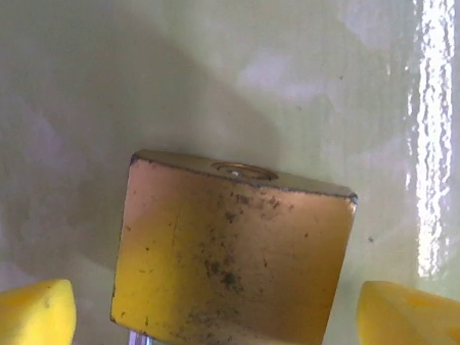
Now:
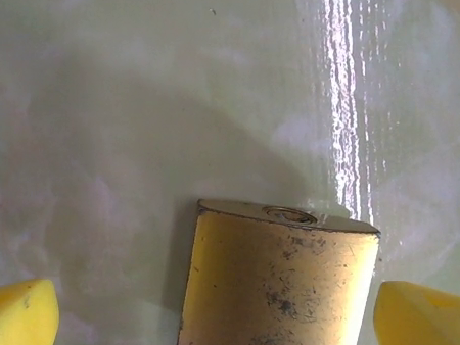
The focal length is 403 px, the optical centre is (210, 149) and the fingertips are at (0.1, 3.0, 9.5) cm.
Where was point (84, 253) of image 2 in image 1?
[26, 199]
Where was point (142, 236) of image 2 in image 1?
[88, 185]
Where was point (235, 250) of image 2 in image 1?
[170, 208]
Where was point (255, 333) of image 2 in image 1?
[192, 308]
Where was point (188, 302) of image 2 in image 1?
[120, 266]
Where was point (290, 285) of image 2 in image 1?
[234, 254]
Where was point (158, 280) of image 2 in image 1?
[105, 237]
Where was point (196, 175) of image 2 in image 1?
[148, 120]
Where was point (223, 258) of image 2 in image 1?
[156, 216]
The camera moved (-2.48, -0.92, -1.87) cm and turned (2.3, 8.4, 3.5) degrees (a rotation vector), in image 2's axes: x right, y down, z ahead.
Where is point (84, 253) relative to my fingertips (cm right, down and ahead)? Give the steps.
In image 1: (26, 199)
Lens distortion: small
Without the rotation = (26, 199) rotated by (-2.3, -8.4, -3.5) degrees = (-48, 235)
Shift in x = -48 - 84 = -132 px
Pixels from centre = -48 - 210 = -258 px
Depth = (focal length * move right - pixels from centre * move ahead) / shift = (403 * (-2.48) - (-258) * (-1.87)) / (-132) = (-999.44 - 482.46) / (-132) = -1481.9 / (-132) = 11.2 cm
Right of the camera = (x - centre x) * depth / focal length = (84 - 210) * 11.2 / 403 = -3.5 cm
Down from the camera = (y - centre y) * depth / focal length = (253 - 149) * 11.2 / 403 = 2.9 cm
Offset = (right, down, depth) - fingertips = (-3.5, 2.9, 11.2) - (0.1, 3.0, 9.5) = (-3.6, -0.1, 1.7) cm
Is that point where the fingertips would close? maybe
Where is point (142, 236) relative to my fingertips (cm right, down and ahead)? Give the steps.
In image 1: (88, 185)
Lens distortion: small
Without the rotation = (88, 185) rotated by (-2.3, -8.4, -3.5) degrees = (22, 214)
Shift in x = 22 - 142 = -120 px
Pixels from centre = 22 - 210 = -188 px
Depth = (focal length * move right - pixels from centre * move ahead) / shift = (403 * (-2.48) - (-188) * (-1.87)) / (-120) = (-999.44 - 351.56) / (-120) = -1351 / (-120) = 11.3 cm
Right of the camera = (x - centre x) * depth / focal length = (142 - 210) * 11.3 / 403 = -1.9 cm
Down from the camera = (y - centre y) * depth / focal length = (236 - 149) * 11.3 / 403 = 2.4 cm
Offset = (right, down, depth) - fingertips = (-1.9, 2.4, 11.3) - (0.1, 3.0, 9.5) = (-2.0, -0.6, 1.8) cm
Is that point where the fingertips would close? no
